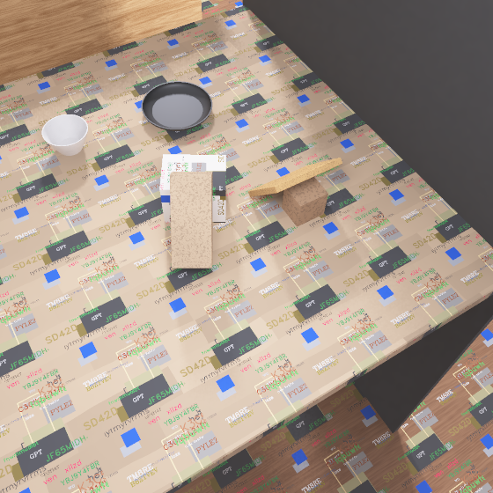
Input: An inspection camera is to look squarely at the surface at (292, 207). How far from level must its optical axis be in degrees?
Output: 0
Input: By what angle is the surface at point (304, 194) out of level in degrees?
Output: 0
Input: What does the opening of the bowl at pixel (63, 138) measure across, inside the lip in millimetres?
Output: 81
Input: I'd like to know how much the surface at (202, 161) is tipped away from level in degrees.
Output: 0
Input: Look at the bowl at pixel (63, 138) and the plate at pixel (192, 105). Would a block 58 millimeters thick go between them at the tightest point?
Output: yes
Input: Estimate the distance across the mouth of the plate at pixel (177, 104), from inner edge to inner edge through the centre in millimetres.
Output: 139
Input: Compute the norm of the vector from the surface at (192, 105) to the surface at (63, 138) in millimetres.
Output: 266
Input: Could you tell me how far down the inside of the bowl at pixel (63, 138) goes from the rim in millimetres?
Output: 42
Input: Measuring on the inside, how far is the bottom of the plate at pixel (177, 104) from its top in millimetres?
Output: 15
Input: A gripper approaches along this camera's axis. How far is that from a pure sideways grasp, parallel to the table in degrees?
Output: 56
